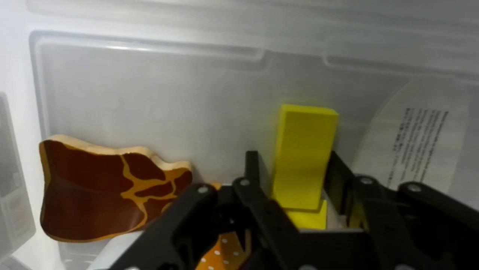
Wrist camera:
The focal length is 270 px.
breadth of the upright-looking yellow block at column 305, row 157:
3.0cm
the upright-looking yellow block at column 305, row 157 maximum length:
6.3cm
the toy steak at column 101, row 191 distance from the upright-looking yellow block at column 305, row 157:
12.0cm
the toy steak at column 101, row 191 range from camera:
16.0cm
